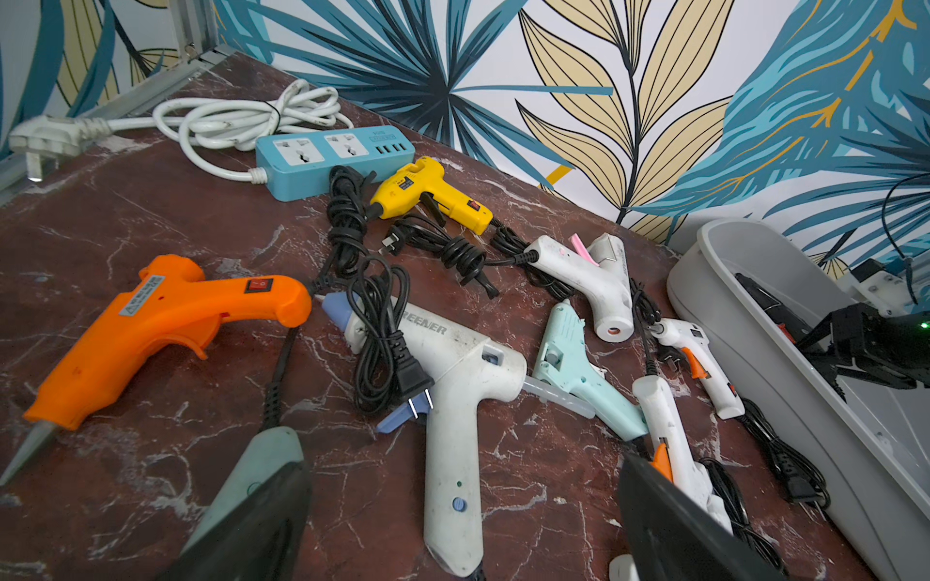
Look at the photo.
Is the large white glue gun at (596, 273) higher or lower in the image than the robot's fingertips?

Higher.

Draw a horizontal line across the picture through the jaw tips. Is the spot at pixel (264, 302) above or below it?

Above.

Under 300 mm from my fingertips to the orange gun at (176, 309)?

Yes.

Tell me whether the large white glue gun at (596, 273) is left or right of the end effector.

right

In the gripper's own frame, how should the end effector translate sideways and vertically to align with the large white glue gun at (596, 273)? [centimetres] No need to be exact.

right: 15, down: 6

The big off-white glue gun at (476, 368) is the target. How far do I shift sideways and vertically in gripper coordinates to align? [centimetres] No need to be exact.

right: 1, down: 7

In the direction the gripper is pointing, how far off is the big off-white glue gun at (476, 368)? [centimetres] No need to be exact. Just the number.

13

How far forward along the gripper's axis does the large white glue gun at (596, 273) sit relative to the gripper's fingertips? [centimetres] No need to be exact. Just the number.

27

